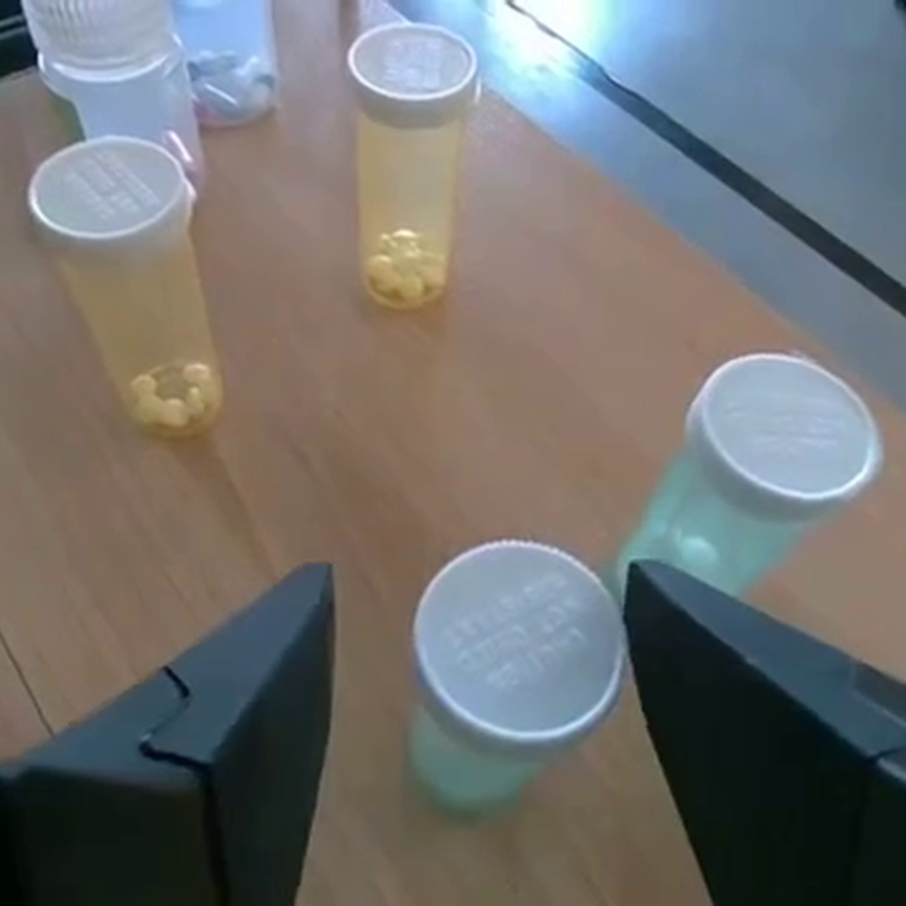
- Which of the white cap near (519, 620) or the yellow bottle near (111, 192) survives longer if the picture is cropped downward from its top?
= the white cap
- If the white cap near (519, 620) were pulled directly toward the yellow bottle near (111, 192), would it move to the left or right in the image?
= left
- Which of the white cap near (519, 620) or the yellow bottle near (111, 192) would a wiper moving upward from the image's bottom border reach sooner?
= the white cap
